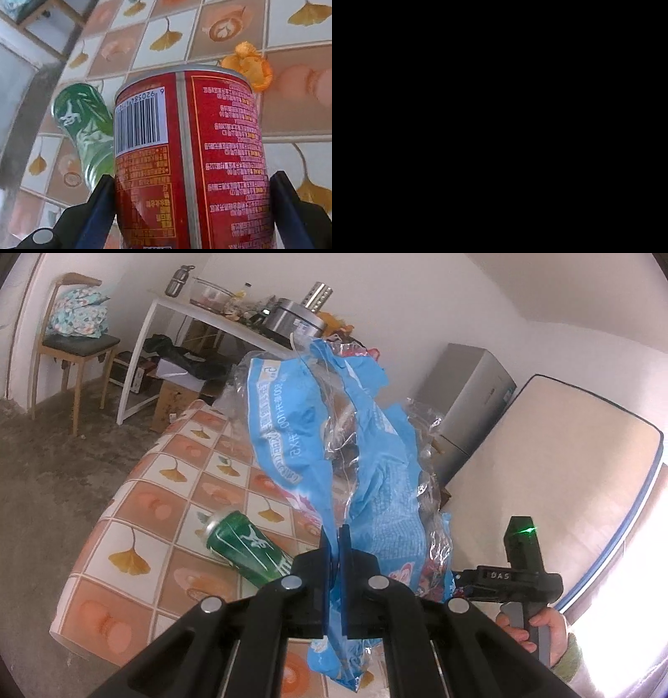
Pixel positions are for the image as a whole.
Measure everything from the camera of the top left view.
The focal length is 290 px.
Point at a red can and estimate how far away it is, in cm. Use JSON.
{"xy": [195, 197], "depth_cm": 8.8}
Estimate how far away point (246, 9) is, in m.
0.338
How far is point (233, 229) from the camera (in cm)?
8.7
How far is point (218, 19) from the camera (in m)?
0.354
